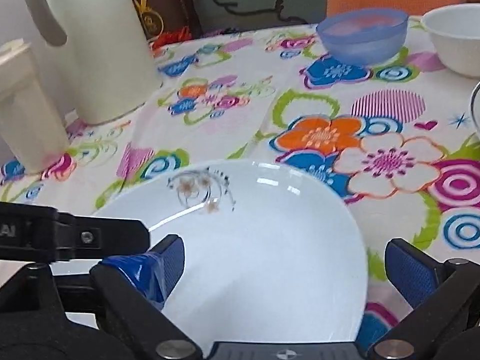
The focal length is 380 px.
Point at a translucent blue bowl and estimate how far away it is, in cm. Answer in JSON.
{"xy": [369, 36], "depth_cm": 33.9}
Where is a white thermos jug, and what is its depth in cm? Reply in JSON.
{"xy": [81, 6], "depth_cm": 35.8}
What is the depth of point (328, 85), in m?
0.36
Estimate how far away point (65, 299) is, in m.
0.08
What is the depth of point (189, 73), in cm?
48.8
